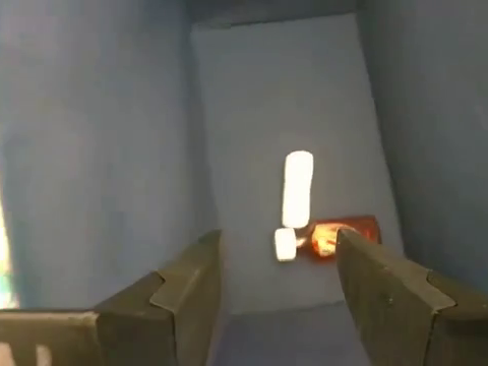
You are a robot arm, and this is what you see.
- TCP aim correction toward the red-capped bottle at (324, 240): right 6.8 cm, down 11.8 cm
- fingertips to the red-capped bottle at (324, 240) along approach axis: 20.2 cm
